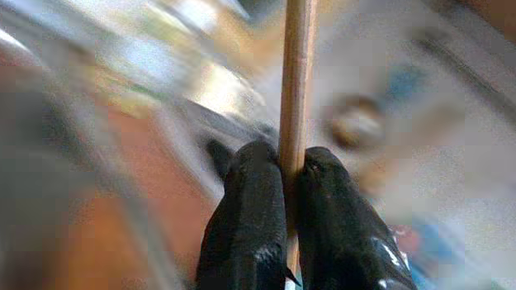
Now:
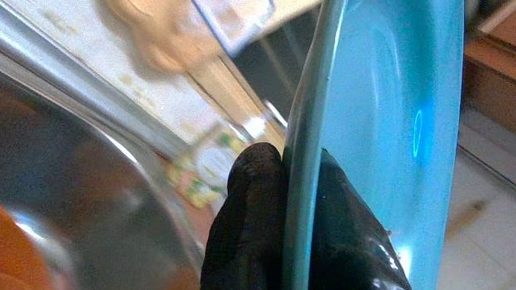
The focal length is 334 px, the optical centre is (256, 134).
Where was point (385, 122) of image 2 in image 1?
out of view
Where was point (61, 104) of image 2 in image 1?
out of view
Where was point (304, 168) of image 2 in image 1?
moved
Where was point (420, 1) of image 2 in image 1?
out of view
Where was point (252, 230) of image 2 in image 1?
on the gripper
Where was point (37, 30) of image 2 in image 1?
out of view
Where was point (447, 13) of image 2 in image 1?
out of view
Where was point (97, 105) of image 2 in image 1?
out of view
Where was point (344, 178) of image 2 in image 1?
on the gripper
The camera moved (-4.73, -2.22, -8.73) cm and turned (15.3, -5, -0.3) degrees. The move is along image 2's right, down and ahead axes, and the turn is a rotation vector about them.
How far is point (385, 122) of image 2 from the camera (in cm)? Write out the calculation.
Match in image 1: out of view, so can't triangulate
Depth ≈ 17.2 cm
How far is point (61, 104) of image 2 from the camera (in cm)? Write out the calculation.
Match in image 1: out of view, so can't triangulate
Depth ≈ 33.2 cm
